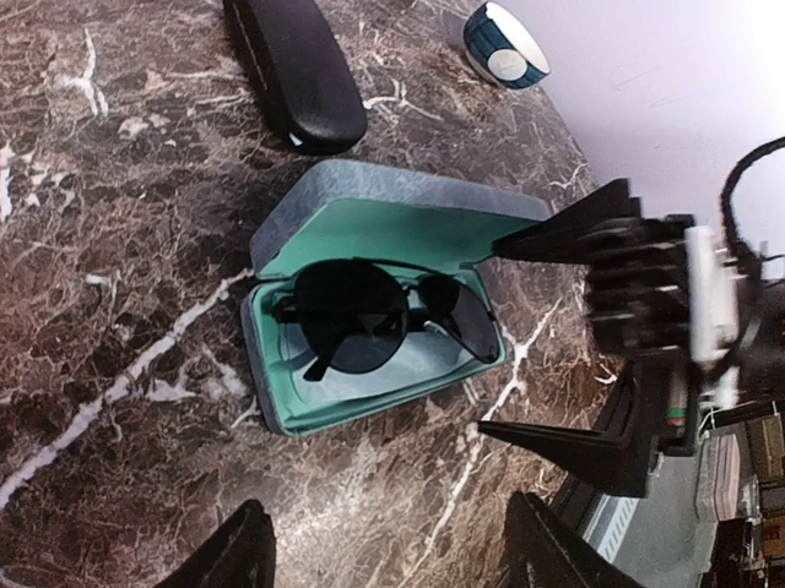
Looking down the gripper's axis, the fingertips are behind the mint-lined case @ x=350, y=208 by 8 centimetres.
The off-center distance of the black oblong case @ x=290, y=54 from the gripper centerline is 6 centimetres left.
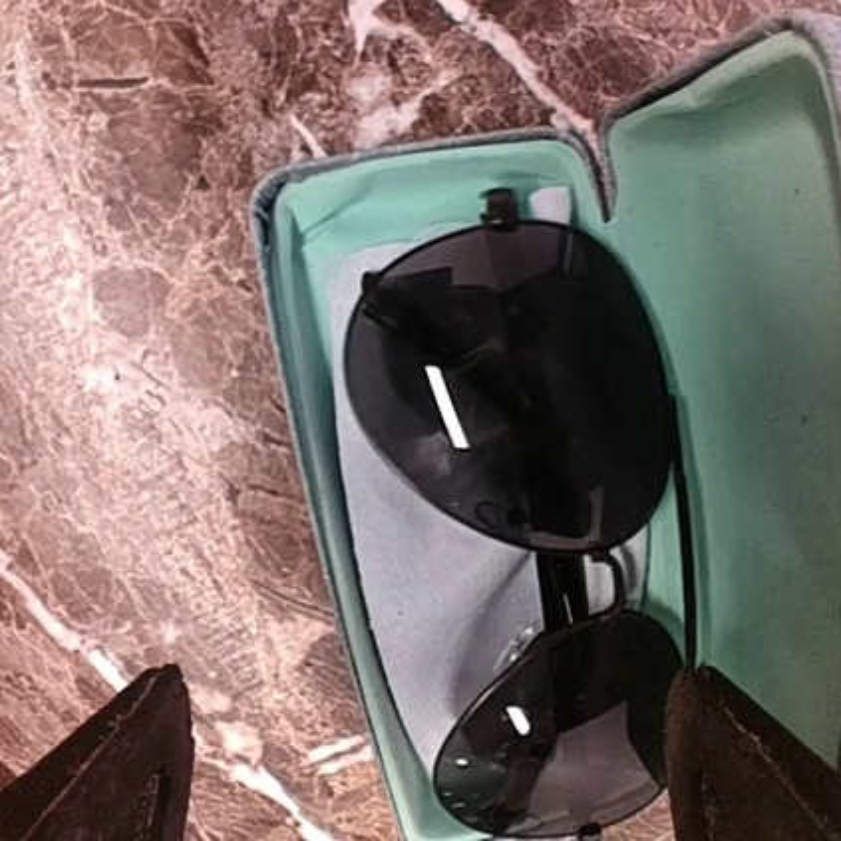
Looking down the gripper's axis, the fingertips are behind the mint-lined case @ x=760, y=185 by 4 centimetres.
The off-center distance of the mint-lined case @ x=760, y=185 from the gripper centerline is 5 centimetres right.
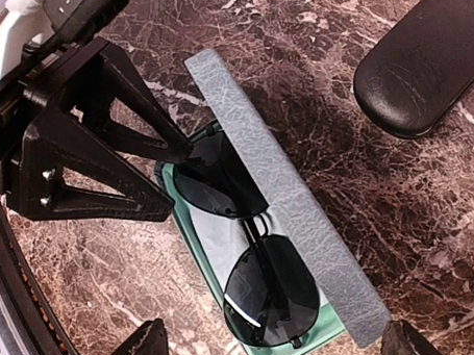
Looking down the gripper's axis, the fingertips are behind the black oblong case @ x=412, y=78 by 14 centimetres.
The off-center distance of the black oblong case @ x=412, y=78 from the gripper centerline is 8 centimetres right.
